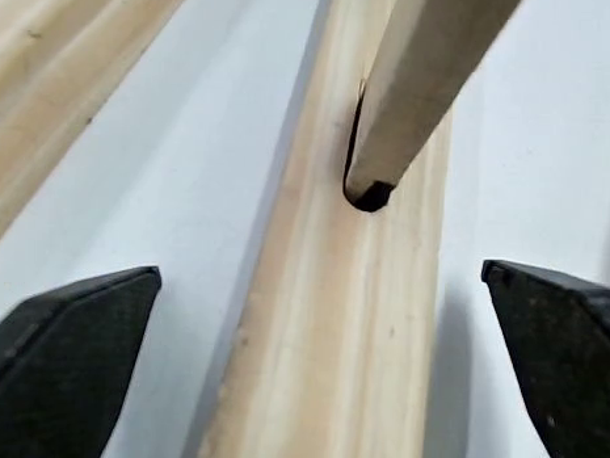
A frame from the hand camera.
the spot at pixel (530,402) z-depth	7.5 centimeters
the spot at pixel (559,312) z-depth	6.7 centimeters
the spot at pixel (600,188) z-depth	12.9 centimeters
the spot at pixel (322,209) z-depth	8.9 centimeters
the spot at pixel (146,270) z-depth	9.2 centimeters
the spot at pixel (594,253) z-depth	12.1 centimeters
